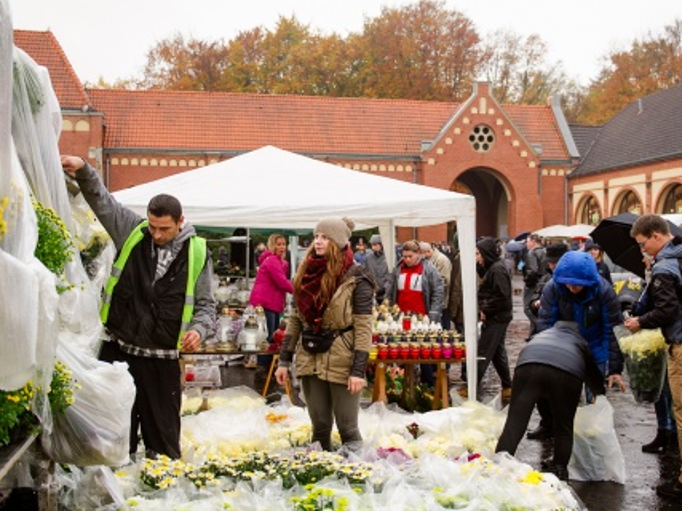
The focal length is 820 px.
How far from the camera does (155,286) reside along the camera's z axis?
517 centimetres

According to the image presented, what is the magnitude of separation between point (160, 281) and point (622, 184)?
3089 cm

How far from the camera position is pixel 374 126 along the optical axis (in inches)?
1367

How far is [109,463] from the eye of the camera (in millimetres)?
3749

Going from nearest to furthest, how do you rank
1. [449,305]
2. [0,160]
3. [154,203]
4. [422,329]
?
[0,160] → [154,203] → [422,329] → [449,305]

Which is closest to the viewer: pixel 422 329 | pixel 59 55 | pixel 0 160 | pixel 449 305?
pixel 0 160

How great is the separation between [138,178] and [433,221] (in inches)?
864

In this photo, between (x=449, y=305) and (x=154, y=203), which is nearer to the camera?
(x=154, y=203)

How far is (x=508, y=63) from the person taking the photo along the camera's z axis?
162 feet

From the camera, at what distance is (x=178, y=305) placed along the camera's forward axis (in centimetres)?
518

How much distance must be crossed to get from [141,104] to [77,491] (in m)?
30.4

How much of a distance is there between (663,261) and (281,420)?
3716 mm

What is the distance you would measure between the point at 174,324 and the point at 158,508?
51.1 inches

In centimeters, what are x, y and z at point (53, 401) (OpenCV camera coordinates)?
(-116, 59, 340)

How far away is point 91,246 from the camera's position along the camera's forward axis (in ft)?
15.7

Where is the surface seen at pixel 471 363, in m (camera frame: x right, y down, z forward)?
(1.37, 1.12, 8.56)

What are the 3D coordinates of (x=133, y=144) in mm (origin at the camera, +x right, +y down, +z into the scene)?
(-7775, -4167, 31212)

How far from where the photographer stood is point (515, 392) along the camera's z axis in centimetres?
578

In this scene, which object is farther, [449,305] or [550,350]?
[449,305]

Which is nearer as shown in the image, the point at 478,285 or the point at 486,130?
the point at 478,285

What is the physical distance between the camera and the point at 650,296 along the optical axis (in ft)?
19.5

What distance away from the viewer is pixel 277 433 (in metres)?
7.08

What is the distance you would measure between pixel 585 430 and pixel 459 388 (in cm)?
371
